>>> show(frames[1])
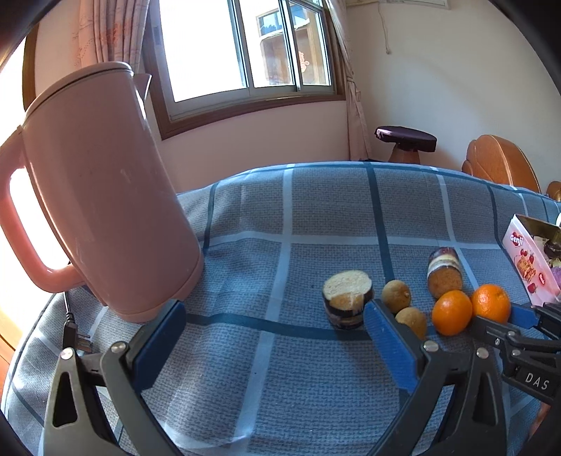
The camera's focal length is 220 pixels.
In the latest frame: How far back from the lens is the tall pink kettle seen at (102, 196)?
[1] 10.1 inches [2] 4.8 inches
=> [2]
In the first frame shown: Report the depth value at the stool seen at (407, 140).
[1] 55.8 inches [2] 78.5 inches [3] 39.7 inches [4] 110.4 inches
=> [1]
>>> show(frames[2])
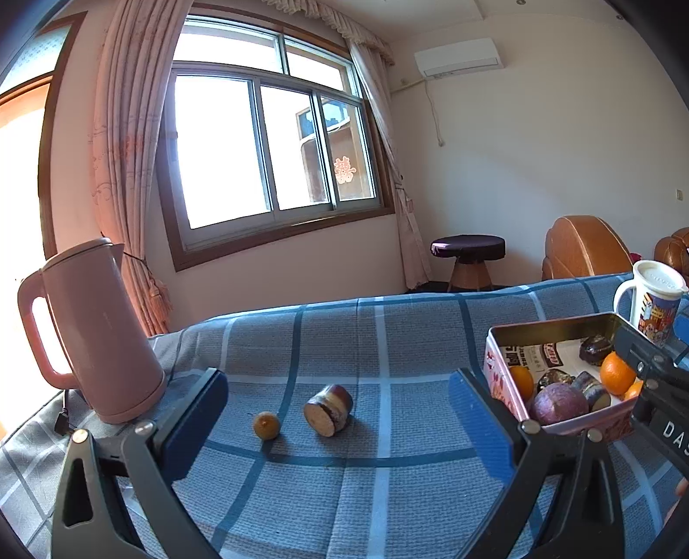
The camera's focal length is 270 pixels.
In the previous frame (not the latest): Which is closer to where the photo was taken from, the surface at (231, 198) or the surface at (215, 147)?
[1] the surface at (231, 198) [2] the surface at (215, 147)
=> [1]
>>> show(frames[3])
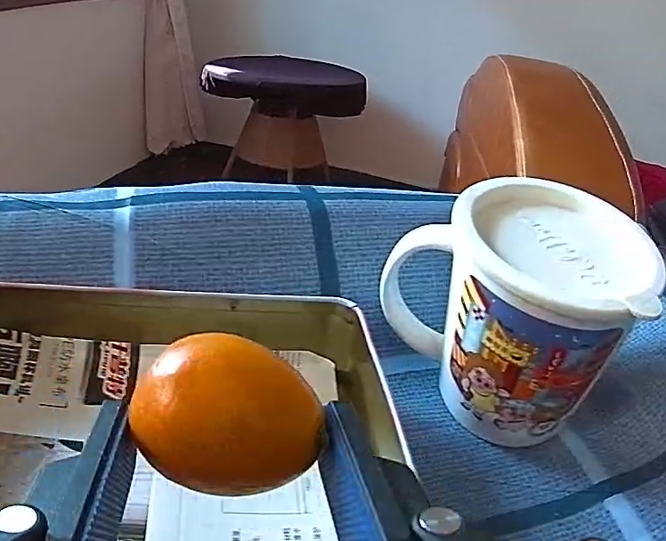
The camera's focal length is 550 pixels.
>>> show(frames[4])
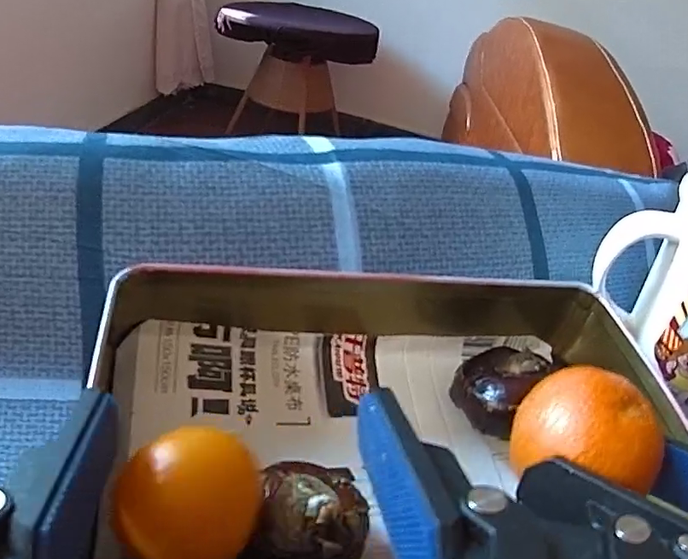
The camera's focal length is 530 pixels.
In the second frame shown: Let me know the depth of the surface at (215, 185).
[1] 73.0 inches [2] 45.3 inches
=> [2]
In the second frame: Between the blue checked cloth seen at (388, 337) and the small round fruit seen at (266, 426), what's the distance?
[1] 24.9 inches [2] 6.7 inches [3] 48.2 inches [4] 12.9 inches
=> [2]
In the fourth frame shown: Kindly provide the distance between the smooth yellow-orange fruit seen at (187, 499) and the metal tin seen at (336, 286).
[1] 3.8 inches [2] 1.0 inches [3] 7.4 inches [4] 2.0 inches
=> [1]
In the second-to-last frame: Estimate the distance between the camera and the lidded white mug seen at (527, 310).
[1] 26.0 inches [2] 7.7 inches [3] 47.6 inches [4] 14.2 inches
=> [2]
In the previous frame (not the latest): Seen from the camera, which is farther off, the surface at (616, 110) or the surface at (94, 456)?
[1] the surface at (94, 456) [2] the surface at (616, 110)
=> [2]
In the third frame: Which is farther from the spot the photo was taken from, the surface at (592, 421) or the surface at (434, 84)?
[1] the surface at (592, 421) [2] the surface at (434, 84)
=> [2]
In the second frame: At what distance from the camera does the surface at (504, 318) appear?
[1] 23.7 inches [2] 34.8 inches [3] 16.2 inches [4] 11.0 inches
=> [4]
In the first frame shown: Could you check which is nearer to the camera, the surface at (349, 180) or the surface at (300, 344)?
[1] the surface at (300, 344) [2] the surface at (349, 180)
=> [1]
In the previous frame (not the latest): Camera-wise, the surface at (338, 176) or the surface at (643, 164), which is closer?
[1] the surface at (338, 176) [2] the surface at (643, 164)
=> [2]
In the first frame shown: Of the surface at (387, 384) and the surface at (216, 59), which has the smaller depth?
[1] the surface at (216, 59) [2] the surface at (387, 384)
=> [2]
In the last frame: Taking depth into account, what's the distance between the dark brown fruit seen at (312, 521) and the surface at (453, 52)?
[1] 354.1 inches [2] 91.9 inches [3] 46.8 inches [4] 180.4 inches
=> [2]
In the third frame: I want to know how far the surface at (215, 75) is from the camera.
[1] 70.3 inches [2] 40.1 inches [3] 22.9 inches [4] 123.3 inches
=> [1]
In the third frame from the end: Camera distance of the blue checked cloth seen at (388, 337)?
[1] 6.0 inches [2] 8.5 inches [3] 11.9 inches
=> [3]
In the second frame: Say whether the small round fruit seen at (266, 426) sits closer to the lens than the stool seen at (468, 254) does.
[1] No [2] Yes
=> [2]
